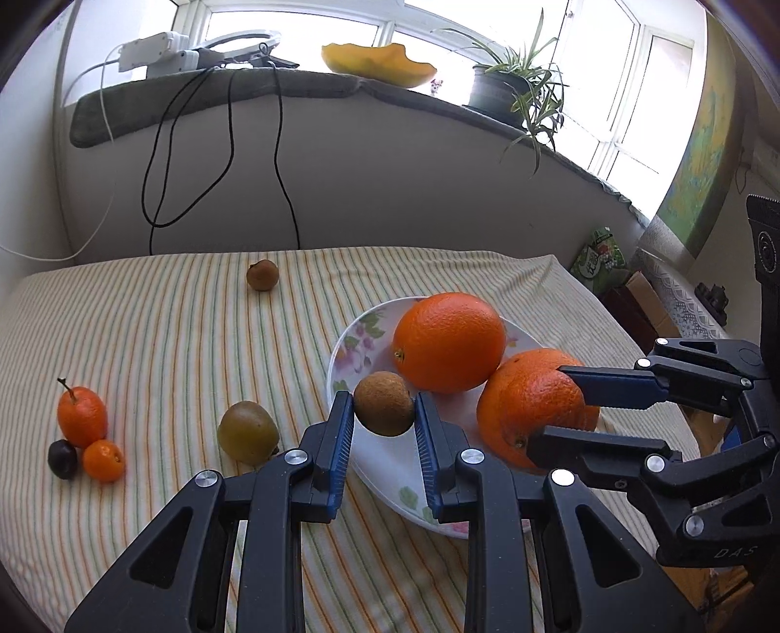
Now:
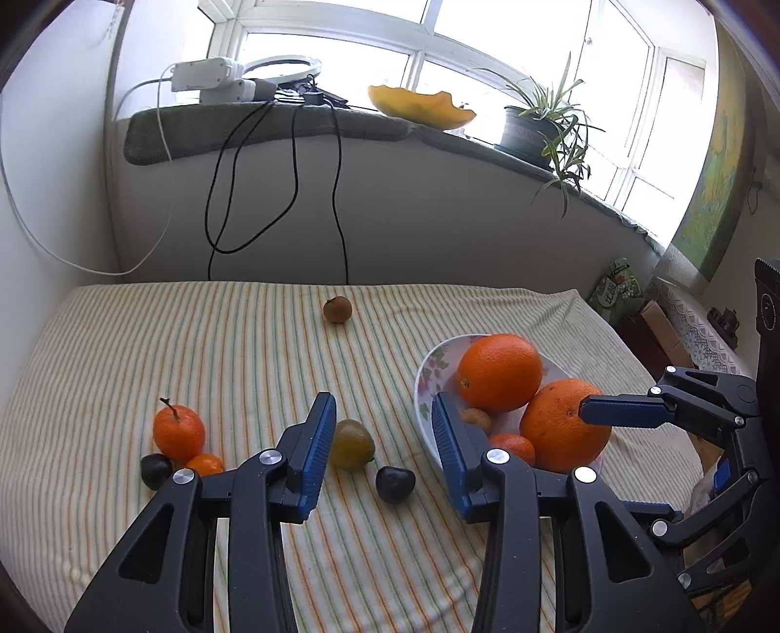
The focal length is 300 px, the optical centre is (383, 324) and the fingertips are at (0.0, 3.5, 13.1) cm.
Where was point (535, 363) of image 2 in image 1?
[492, 329]
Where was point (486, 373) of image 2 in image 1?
[423, 340]
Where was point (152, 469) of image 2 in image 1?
[56, 455]
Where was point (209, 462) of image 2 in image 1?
[103, 449]
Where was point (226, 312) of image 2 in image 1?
[148, 286]
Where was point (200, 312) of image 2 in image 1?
[124, 288]
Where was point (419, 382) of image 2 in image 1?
[337, 354]
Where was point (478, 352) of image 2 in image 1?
[416, 314]
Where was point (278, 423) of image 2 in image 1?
[180, 405]
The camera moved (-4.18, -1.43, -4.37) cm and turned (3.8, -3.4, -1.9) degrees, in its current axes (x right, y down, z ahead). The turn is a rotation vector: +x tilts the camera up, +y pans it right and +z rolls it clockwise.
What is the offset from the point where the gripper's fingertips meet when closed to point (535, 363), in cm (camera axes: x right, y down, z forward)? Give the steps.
Match in image 1: (492, 329)
Lens distortion: too large to triangulate
Depth ≈ 20.8 cm
Right of the camera ≈ 11.6 cm
Down from the camera ≈ 3.1 cm
From the fingertips = (right, down, depth) - fingertips = (11.6, 3.1, 20.8) - (0.0, 3.5, 13.1) = (11.6, -0.4, 7.7) cm
Between the fingers? no
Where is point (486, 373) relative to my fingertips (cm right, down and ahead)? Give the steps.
Match in image 1: (423, 340)
Lens distortion: too large to triangulate
Depth ≈ 20.3 cm
Right of the camera ≈ 7.3 cm
Down from the camera ≈ 3.5 cm
From the fingertips = (right, down, depth) - fingertips = (7.3, 3.5, 20.3) - (0.0, 3.5, 13.1) = (7.3, 0.0, 7.2) cm
Between the fingers? no
